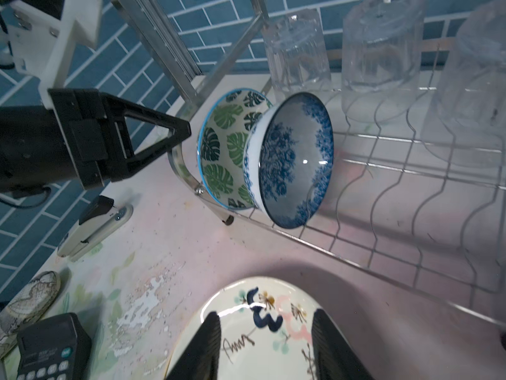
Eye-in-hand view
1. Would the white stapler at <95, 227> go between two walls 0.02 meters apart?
No.
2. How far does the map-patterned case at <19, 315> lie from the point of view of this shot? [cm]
36.7
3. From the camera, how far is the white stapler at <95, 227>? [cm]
41.3
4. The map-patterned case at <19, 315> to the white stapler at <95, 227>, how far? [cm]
17.2
